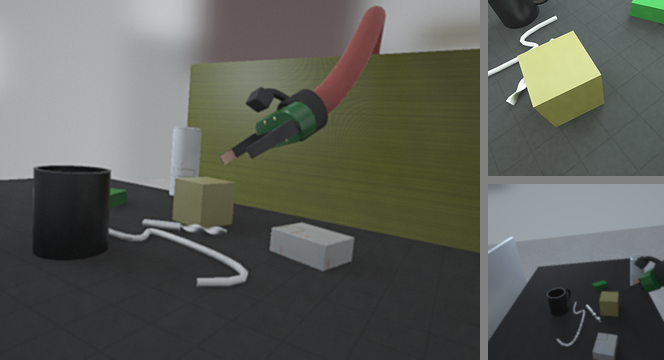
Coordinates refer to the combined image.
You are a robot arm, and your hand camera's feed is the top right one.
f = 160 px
Q: teleop check: sideways distance from claw to the block at pixel <561, 79>?
A: left by 16 mm
Q: How much more must the gripper move forward for its fingers to be level with the block at pixel <561, 79>?
A: 49 mm
